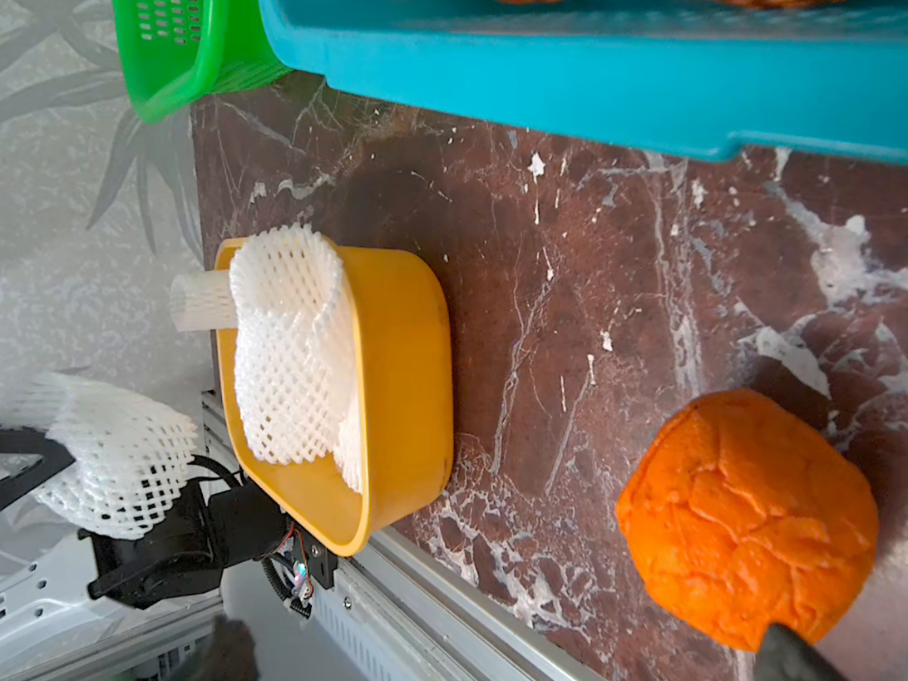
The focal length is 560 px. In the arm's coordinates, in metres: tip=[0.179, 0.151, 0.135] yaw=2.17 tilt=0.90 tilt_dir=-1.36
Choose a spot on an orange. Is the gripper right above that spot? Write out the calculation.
Orange: pixel (747, 513)
Going straight down, the gripper lands at: (730, 502)
Gap right in the picture ≈ 0.004 m
Gap up in the picture ≈ -0.001 m
Picture right, in the arm's axes = (cos(yaw), sin(yaw)) = (cos(2.17), sin(2.17)) = (-0.564, 0.826)
Picture up, in the arm's axes = (-sin(yaw), cos(yaw)) = (-0.826, -0.564)
Move = gap right * picture right + gap up * picture up = 0.004 * (-0.564, 0.826) + (-0.001) * (-0.826, -0.564) = (-0.001, 0.004) m
Goal = tip + move = (0.179, 0.151) + (-0.001, 0.004) = (0.178, 0.155) m
Length of the move = sqrt((-0.001)^2 + 0.004^2) = 0.004 m
Lined up (within 0.02 m)? 0.004 < 0.02, so yes
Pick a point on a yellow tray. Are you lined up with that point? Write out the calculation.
Yellow tray: pixel (397, 298)
Going straight down, the gripper lands at: (730, 502)
Gap right in the picture ≈ -0.185 m
Gap up in the picture ≈ 0.032 m
Picture right, in the arm's axes = (cos(yaw), sin(yaw)) = (cos(2.17), sin(2.17)) = (-0.564, 0.826)
Picture up, in the arm's axes = (-sin(yaw), cos(yaw)) = (-0.826, -0.564)
Move = gap right * picture right + gap up * picture up = -0.185 * (-0.564, 0.826) + 0.032 * (-0.826, -0.564) = (0.078, -0.171) m
Goal = tip + move = (0.179, 0.151) + (0.078, -0.171) = (0.257, -0.020) m
Length of the move = sqrt(0.078^2 + (-0.171)^2) = 0.188 m
Lined up (within 0.02 m)? 0.188 >= 0.02, so no
